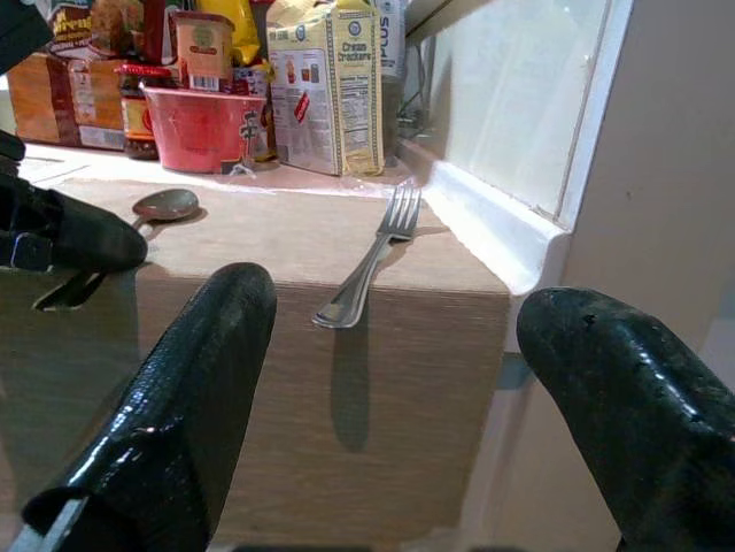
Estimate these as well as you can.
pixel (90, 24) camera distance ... 0.59 meters
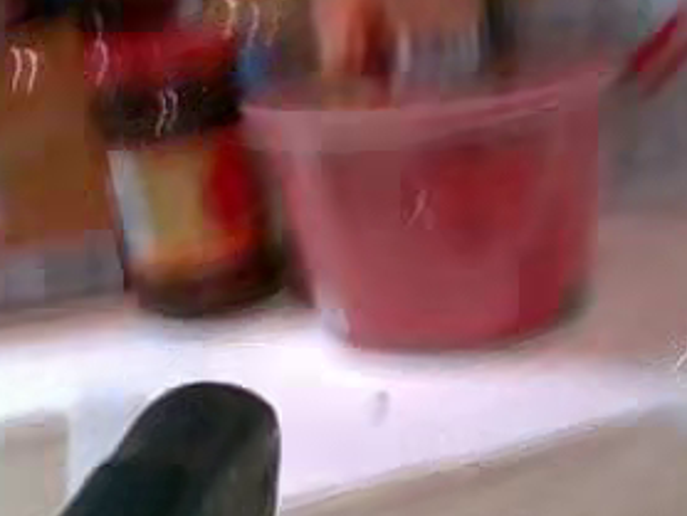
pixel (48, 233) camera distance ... 0.44 meters
